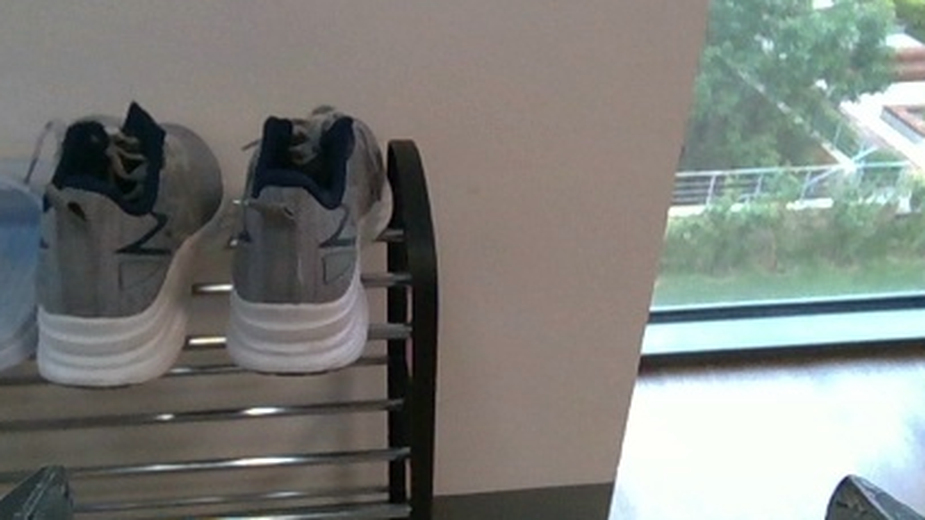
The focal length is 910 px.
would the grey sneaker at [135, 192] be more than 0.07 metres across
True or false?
True
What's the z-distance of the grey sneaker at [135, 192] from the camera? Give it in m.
About 0.515 metres
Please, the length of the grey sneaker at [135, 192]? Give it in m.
About 0.164 metres
